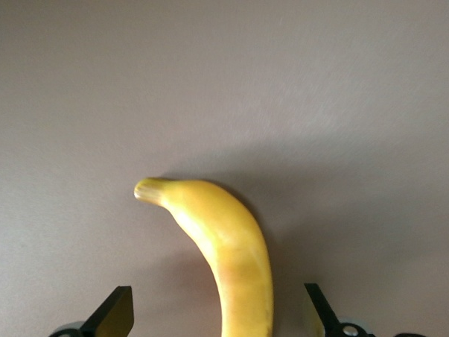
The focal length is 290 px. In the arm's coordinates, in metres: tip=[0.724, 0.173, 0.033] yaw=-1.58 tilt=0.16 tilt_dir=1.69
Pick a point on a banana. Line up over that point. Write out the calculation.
Banana: pixel (228, 261)
Going straight down, the gripper lands at: (224, 281)
Gap right in the image ≈ 0.003 m
Gap up in the image ≈ 0.013 m
Image right, in the arm's axes = (cos(yaw), sin(yaw)) = (cos(-1.58), sin(-1.58)) = (-0.009, -1.000)
Image up, in the arm's axes = (-sin(yaw), cos(yaw)) = (1.000, -0.009)
Move = gap right × image right + gap up × image up = 0.003 × (-0.009, -1.000) + 0.013 × (1.000, -0.009) = (0.013, -0.003) m
New position = tip + move = (0.724, 0.173) + (0.013, -0.003) = (0.737, 0.170) m
Distance to move = √(0.013² + (-0.003)²) = 0.013 m
Lined up to begin with (within 0.02 m)? 0.013 < 0.02, so yes
